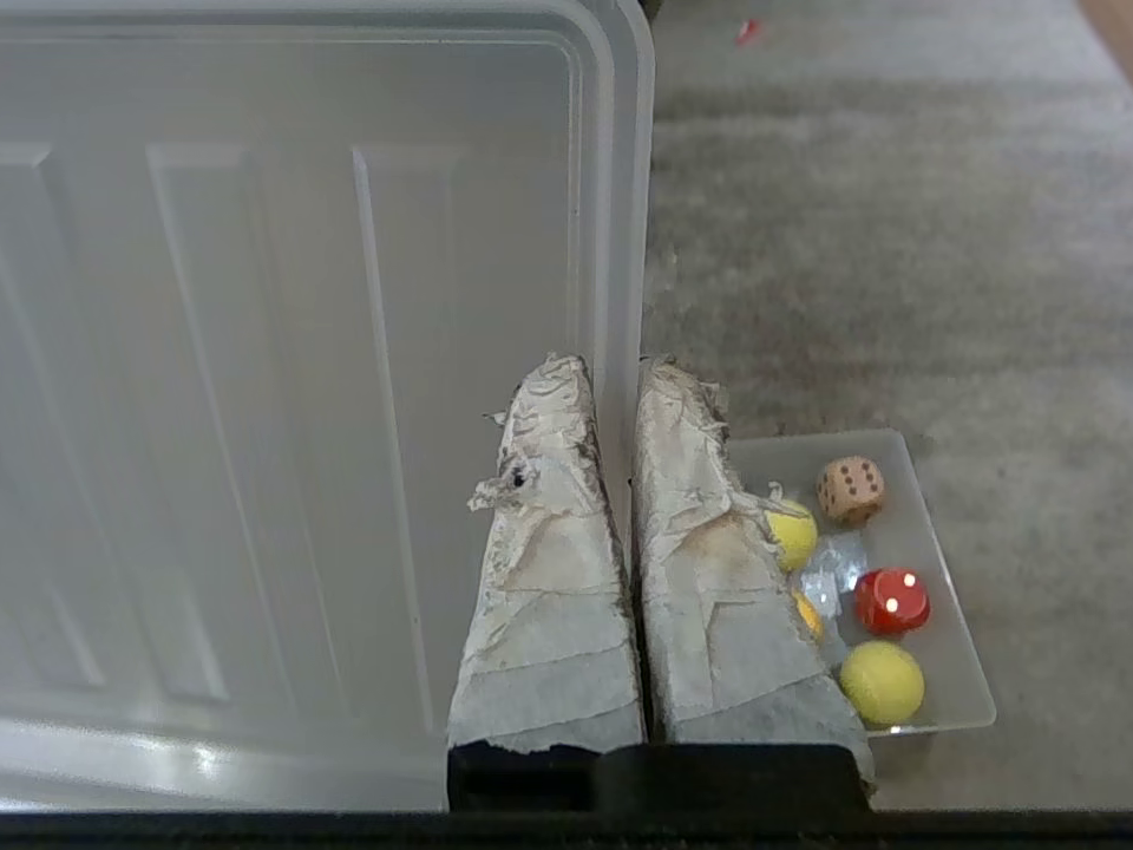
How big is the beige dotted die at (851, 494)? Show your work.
Actual span ≈ 6.3 cm
Edge pixels: (846, 457), (856, 524)
Span in pixels = √((856 − 846)² + (524 − 457)²) = 68 px
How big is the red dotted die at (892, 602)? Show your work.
Actual span ≈ 5.8 cm
Edge pixels: (892, 568), (892, 635)
Span in pixels = 635 − 568 = 67 px
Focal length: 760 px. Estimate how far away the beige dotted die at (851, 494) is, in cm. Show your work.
Depth = focal length × actual span ÷ span in pixels = 760 × 6.3 ÷ 68 = 70.4 cm
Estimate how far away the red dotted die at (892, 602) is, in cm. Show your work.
Depth = focal length × actual span ÷ span in pixels = 760 × 5.8 ÷ 67 = 65.8 cm
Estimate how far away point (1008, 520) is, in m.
0.750
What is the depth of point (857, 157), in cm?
100.8
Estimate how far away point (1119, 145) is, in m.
1.014
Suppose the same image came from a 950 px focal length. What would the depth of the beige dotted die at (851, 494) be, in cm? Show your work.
Depth = focal length × actual span ÷ span in pixels = 950 × 6.3 ÷ 68 = 88.0 cm
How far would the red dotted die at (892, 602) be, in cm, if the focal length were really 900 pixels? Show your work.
Depth = focal length × actual span ÷ span in pixels = 900 × 5.8 ÷ 67 = 77.9 cm
